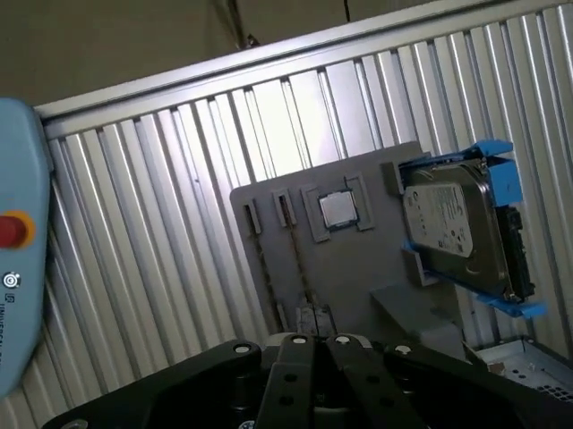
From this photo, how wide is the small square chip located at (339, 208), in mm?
34 millimetres
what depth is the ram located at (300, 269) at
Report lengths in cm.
37.2 centimetres
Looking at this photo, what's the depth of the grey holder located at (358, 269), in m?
0.375 metres
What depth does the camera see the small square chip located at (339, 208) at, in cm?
35.8 centimetres
